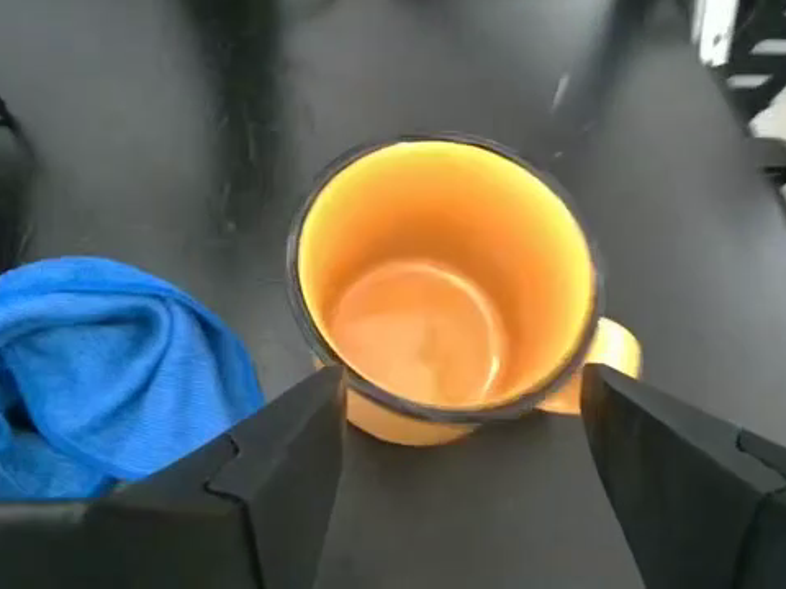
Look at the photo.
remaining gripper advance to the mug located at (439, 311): 0.154 m.
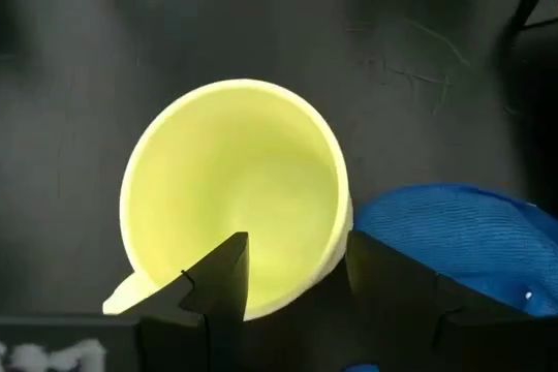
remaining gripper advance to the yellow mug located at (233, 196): 0.067 m.
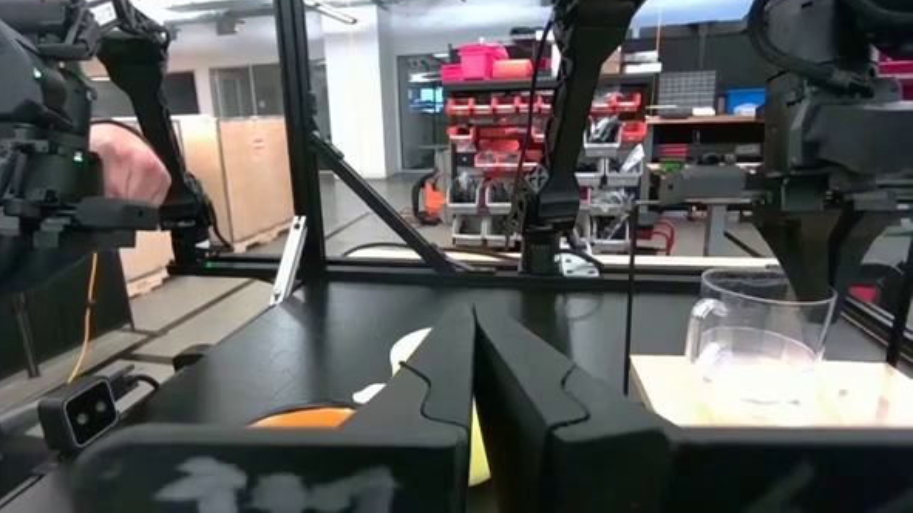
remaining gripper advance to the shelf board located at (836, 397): 0.203 m.
